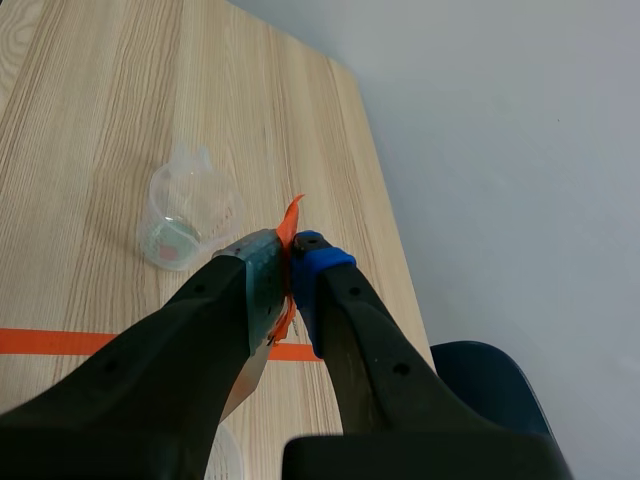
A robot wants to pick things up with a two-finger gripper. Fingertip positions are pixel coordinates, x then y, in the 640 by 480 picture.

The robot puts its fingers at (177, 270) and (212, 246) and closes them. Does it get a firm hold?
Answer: No

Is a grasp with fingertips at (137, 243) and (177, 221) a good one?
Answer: Yes

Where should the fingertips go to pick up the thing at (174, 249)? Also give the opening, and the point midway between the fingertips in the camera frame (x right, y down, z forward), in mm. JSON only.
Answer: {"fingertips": [[126, 232], [175, 216]], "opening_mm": 51, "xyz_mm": [-163, -12, 368]}

